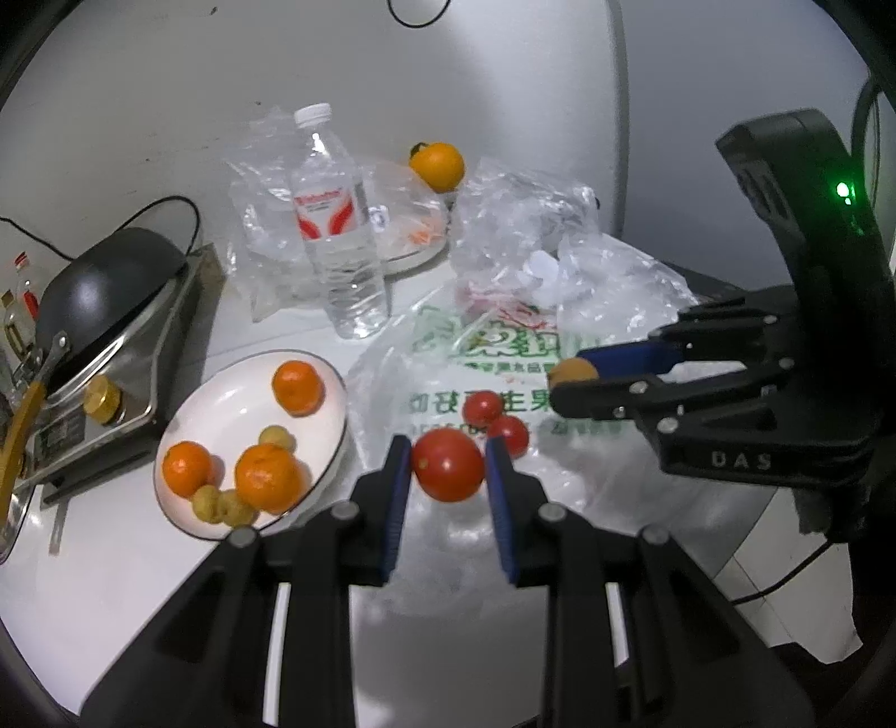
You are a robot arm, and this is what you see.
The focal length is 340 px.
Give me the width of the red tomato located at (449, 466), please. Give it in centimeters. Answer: I'd estimate 2.3 cm.
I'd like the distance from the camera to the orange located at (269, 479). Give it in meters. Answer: I'd say 0.170 m.
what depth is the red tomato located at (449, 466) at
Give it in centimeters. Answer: It's 11.0 cm away.
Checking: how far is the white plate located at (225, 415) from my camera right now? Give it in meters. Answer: Looks like 0.256 m.
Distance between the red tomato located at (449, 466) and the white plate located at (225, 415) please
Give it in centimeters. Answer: It comes to 24.5 cm.
